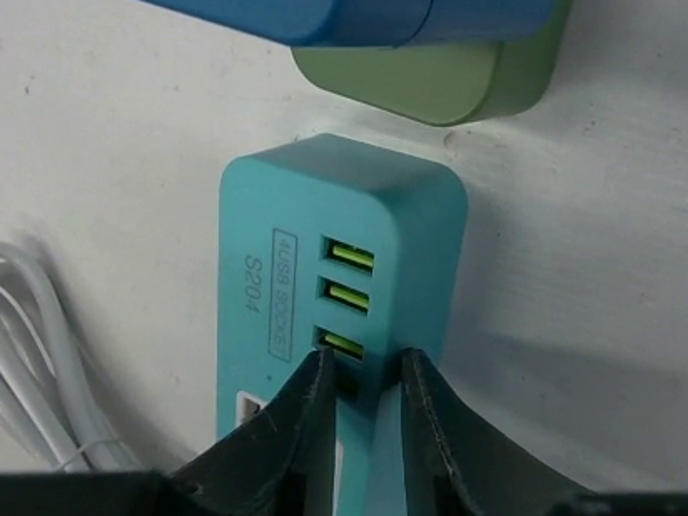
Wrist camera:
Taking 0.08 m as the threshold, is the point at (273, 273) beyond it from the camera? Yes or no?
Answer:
Yes
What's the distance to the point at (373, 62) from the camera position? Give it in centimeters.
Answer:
11.6
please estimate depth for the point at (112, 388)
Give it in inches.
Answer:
9.9
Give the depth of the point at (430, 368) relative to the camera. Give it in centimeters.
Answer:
12.6
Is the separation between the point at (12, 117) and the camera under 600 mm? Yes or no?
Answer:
Yes
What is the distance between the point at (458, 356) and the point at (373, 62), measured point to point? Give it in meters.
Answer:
0.076
